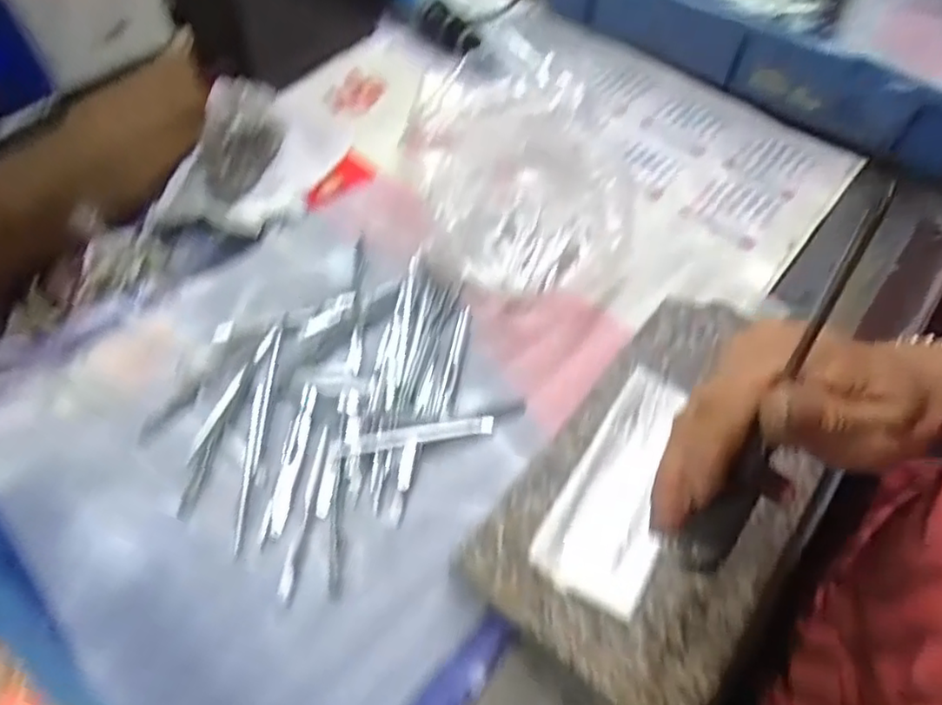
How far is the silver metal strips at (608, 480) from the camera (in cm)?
35.1
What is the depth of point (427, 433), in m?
0.39
